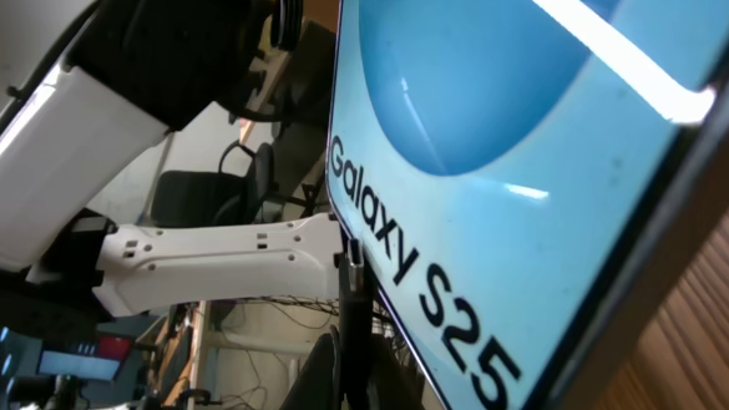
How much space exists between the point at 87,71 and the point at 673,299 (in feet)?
1.224

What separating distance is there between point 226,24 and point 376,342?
0.151 meters

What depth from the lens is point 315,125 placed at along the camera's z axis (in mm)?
1433

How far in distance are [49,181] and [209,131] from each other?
9.903ft

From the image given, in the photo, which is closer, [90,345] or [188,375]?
[188,375]

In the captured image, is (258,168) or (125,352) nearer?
(125,352)

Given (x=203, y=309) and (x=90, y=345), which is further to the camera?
(x=90, y=345)

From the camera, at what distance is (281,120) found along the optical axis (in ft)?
4.626

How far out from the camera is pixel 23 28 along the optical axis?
227.7 cm

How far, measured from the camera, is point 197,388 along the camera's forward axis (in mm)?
1242

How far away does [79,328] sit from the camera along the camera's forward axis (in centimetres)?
30.8

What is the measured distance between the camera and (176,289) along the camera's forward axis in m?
0.320

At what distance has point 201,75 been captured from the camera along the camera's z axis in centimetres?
18.2

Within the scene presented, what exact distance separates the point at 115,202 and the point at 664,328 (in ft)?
11.161

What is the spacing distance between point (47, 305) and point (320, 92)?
113.1cm

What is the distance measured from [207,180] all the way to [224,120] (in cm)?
52.2

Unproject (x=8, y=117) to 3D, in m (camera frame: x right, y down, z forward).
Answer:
(-0.180, -0.044, 0.197)

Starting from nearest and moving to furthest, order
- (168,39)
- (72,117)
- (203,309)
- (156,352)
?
(168,39)
(72,117)
(203,309)
(156,352)

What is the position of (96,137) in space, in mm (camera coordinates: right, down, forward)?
(-137, -34, 201)

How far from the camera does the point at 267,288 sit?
1.093 feet

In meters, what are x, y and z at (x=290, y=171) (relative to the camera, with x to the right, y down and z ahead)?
(-0.502, -0.229, 2.747)

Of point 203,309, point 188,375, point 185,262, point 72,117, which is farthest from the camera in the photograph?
point 203,309

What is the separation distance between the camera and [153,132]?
20.4cm
